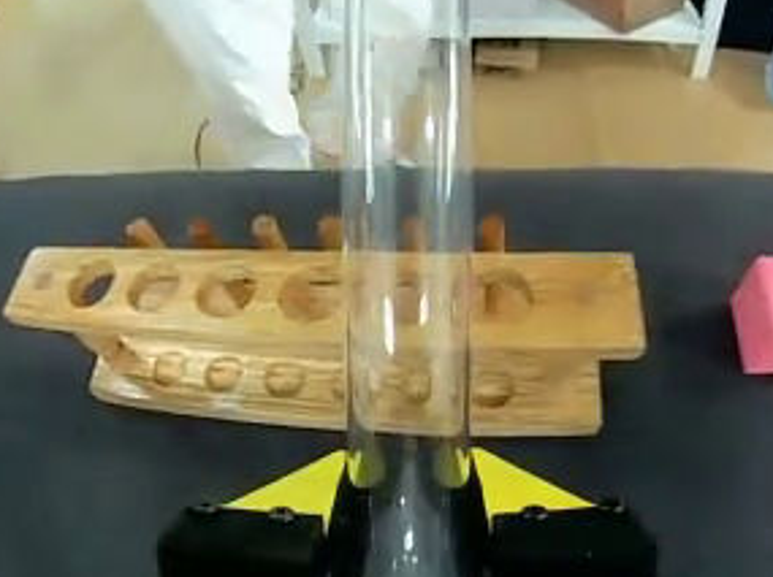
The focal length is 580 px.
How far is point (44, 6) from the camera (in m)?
2.378
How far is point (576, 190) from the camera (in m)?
0.308
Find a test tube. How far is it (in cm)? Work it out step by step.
Pixel: (410, 63)
Endpoints: (348, 344), (467, 344)
Apparent size = 467 − 348 = 119 px
Real size ≈ 2.0 cm
Distance from the camera = focal length × real size ÷ apparent size = 580 × 2.0 ÷ 119 = 9.7 cm
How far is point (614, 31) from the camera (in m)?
1.398
